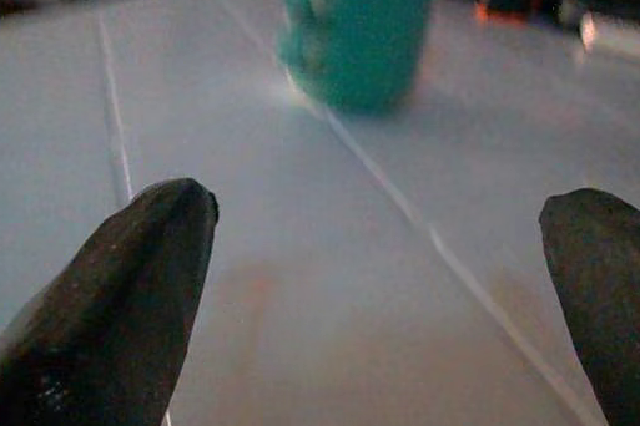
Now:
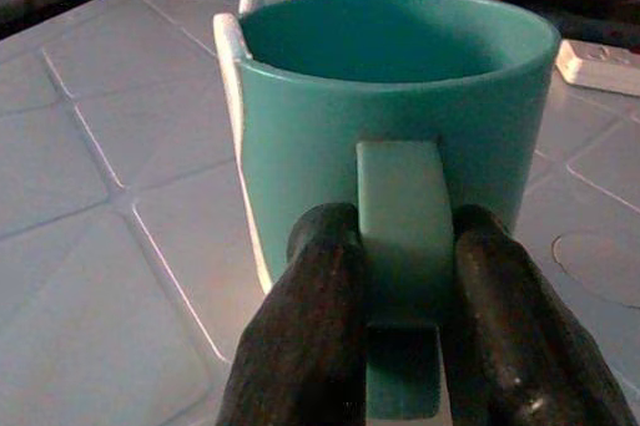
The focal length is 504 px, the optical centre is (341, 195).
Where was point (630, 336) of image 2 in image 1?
[546, 134]
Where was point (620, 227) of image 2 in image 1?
[573, 104]
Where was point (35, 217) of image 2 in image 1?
[215, 44]
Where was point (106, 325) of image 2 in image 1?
[253, 79]
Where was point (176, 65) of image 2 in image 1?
hidden
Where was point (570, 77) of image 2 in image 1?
[586, 40]
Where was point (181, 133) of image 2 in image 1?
hidden
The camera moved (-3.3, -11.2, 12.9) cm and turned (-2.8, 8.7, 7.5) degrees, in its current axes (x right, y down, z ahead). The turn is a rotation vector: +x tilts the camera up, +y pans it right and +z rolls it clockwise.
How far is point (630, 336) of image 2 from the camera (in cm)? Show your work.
Same point in image 1: (546, 134)
Lens distortion: small
Without the rotation = (546, 134) rotated by (2.8, -8.7, -7.5) degrees = (452, 92)
Shift in y = 92 - 336 = -244 px
Pixels from centre = 92 - 195 = -103 px
Depth = (focal length * move down - pixels from centre * move ahead) / shift = (504 * (-11.2) - (-103) * 12.9) / (-244) = (-5644.8 - (-1328.7)) / (-244) = -4316.1 / (-244) = 17.7 cm
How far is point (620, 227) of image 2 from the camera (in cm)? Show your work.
Same point in image 1: (573, 104)
Lens distortion: small
Without the rotation = (573, 104) rotated by (2.8, -8.7, -7.5) degrees = (473, 60)
Shift in y = 60 - 227 = -167 px
Pixels from centre = 60 - 195 = -135 px
Depth = (focal length * move down - pixels from centre * move ahead) / shift = (504 * (-11.2) - (-135) * 12.9) / (-167) = (-5644.8 - (-1741.5)) / (-167) = -3903.3 / (-167) = 23.4 cm
